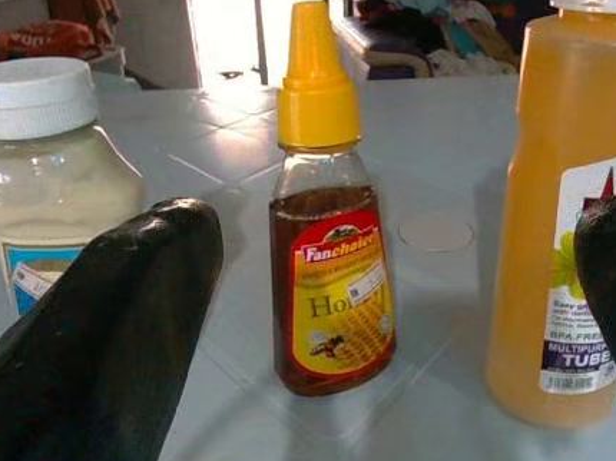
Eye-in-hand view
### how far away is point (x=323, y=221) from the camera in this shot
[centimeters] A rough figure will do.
23

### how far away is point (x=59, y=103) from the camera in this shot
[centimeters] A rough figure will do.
21

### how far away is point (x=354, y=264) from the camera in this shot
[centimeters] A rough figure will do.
24

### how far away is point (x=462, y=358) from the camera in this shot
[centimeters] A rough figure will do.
28

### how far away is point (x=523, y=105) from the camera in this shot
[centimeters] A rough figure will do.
19

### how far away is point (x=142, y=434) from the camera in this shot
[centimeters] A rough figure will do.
8

